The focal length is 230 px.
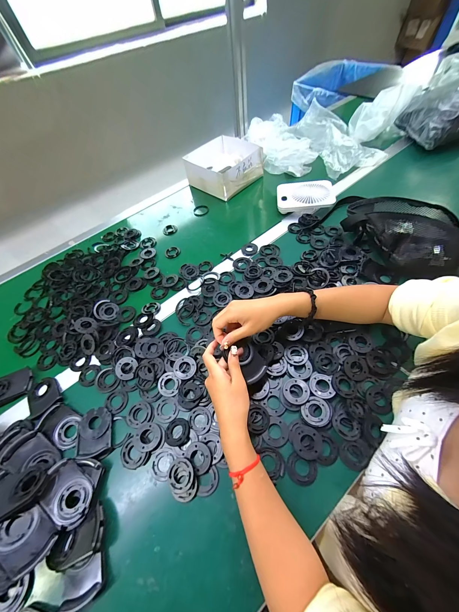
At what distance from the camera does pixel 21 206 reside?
141.9 cm

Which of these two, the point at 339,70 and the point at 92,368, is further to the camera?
the point at 339,70

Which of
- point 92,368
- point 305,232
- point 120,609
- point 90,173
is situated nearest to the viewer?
point 120,609

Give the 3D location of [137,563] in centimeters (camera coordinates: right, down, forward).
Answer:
(-12.7, 35.5, 31.8)

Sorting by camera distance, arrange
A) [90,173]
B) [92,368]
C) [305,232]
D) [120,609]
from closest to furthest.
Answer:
[120,609]
[92,368]
[305,232]
[90,173]

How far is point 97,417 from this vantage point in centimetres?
42.0

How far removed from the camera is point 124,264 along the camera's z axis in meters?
0.647

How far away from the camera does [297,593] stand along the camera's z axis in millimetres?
253

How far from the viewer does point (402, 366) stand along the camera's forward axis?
16.65 inches

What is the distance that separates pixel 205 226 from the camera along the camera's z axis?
0.721 meters

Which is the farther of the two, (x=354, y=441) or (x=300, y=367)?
(x=300, y=367)

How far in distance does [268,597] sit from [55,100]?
1.900 metres

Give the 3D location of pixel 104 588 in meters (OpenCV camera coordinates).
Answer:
(-0.164, 0.373, 0.304)

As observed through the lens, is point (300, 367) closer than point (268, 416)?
No

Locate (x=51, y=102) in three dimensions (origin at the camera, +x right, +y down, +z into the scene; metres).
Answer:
(-0.909, -1.038, 1.175)

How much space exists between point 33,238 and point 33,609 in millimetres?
1819

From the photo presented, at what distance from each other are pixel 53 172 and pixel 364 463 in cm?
193.4

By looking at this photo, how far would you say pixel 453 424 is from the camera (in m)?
0.240

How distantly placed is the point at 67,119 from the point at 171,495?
1.771 metres

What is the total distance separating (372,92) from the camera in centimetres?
124.8

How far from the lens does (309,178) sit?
834 mm

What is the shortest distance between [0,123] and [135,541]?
1.787 meters

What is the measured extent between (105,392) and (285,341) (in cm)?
36.8
